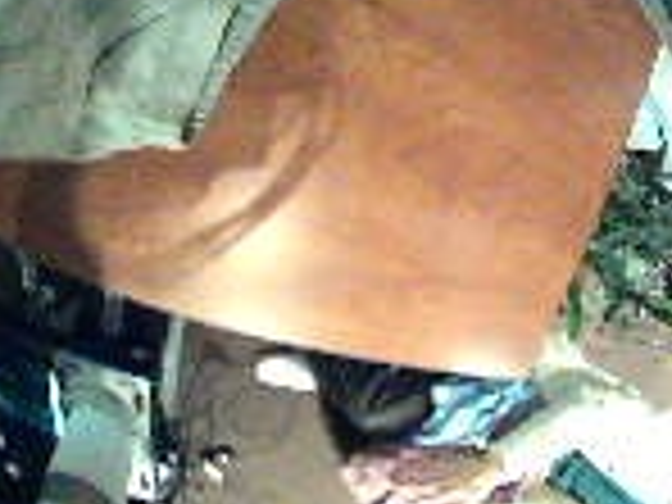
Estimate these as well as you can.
[request] distance camera the spot at pixel <288, 488>
Roughly is fine.
[reply] 1.33 metres
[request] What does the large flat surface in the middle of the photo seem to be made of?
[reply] Wood or wood-look laminate
[request] Check whether the distance from the camera to the tabletop at <420, 147> is below 0.2 metres. Return a boolean.
[reply] false
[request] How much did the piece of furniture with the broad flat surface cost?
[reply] The photo can't show that.
[request] If I'm looking through this camera, how far away is the spot at pixel <292, 93>? Roughly is fine.
[reply] 0.29 metres
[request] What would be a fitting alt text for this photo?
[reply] A blurry, tilted view of an orange-brown tabletop with assorted clutter and greenery around it.
